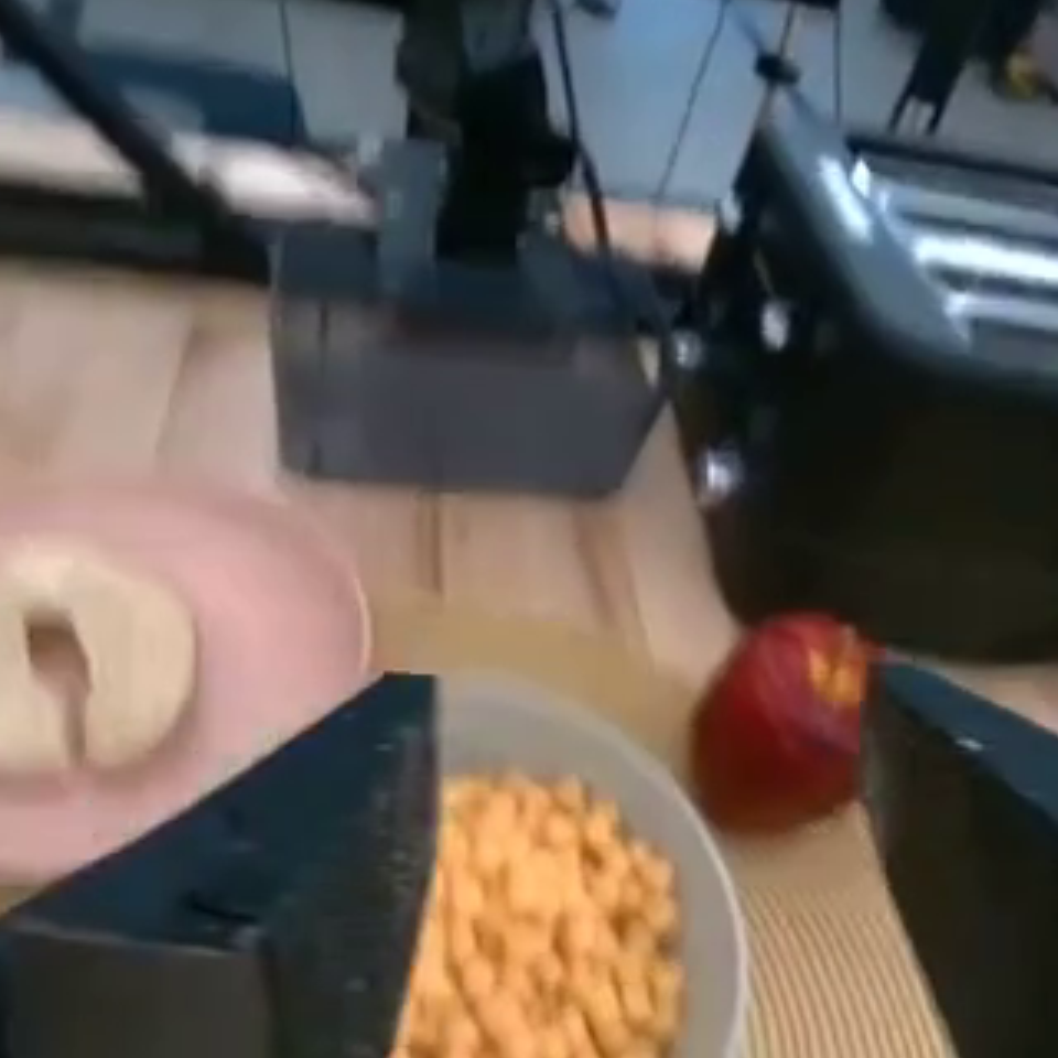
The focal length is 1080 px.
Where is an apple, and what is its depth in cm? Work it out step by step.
Location: (778, 715)
Endpoints: (765, 832), (791, 615)
Size in pixels = √((791 − 765)² + (832 − 615)²) = 219 px
Real size ≈ 8.3 cm
Distance = focal length × real size ÷ size in pixels = 1080 × 8.3 ÷ 219 = 40.9 cm
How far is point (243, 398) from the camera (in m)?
0.544
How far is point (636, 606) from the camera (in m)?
0.498
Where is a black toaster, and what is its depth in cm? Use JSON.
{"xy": [990, 405], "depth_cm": 42.9}
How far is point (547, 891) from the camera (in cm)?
31.9
